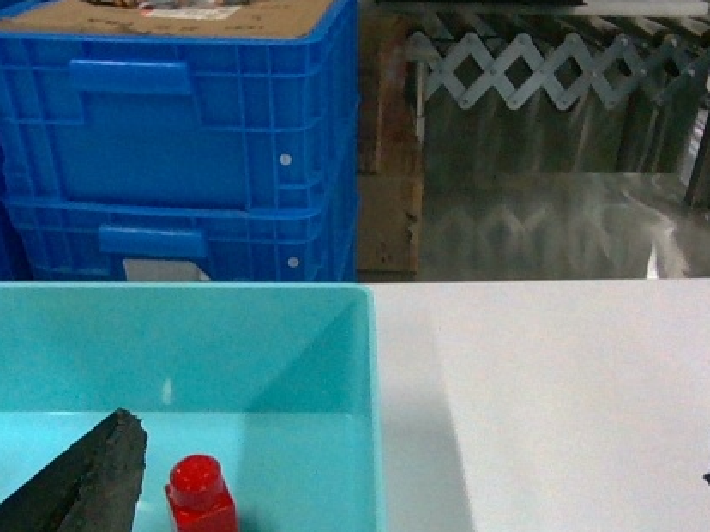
Would the gripper still be short of the red block after advancing 20cm in the direction it points? (yes/no)

No.

Looking at the image, how far left or right of the fingertips is the red block?

Close to 9.3cm left.

How far do you have to raise or lower the gripper, in its own frame, to point straight at the red block?

21.6cm down in the wrist view.

